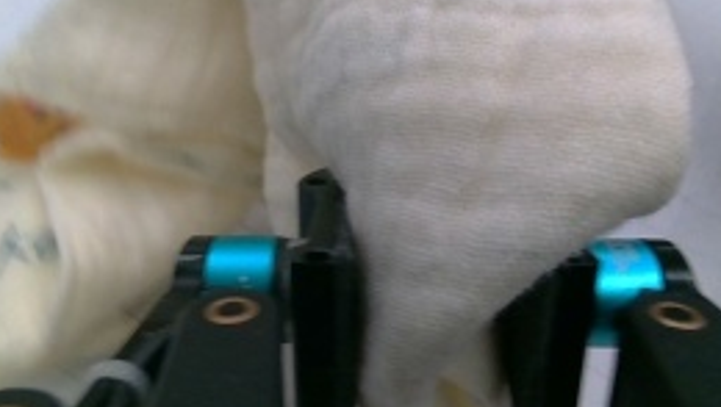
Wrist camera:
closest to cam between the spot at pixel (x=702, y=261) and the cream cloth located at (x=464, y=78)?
The cream cloth located at (x=464, y=78), I think.
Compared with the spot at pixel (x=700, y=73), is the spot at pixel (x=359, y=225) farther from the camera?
No
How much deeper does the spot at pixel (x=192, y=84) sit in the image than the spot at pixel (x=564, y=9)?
By about 70 millimetres.
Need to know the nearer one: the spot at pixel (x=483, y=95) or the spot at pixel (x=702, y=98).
It looks like the spot at pixel (x=483, y=95) is nearer.
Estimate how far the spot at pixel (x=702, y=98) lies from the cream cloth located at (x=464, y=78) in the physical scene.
Straight line: 212 millimetres.
